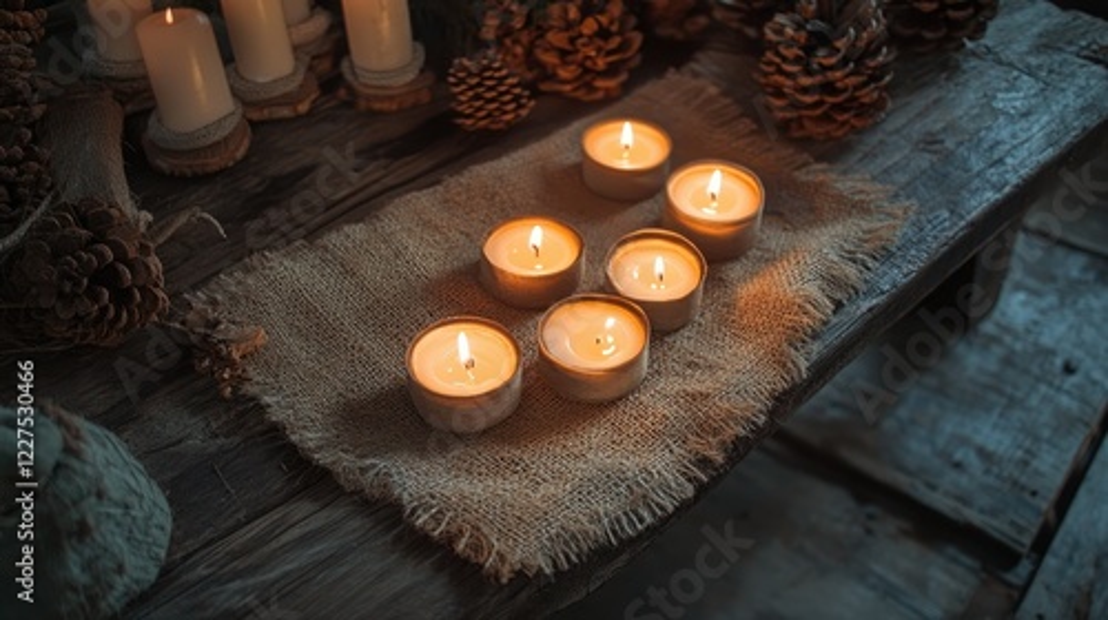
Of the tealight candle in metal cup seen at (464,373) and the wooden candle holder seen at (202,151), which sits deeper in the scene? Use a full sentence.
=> When the tealight candle in metal cup seen at (464,373) and the wooden candle holder seen at (202,151) are compared by camera distance, the farther is the wooden candle holder.
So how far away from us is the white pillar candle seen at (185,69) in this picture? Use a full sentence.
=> Along the camera's viewing axis, the white pillar candle seen at (185,69) is 0.615 m out.
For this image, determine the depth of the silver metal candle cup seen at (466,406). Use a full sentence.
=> Measured from the camera, the silver metal candle cup seen at (466,406) is 0.527 m away.
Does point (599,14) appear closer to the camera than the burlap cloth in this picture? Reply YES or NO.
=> NO.
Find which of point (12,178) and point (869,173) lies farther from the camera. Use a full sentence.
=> From the camera's viewpoint, the farther of point (12,178) and point (869,173) is point (869,173).
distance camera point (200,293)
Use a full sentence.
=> The range from the camera to point (200,293) is 0.580 m.
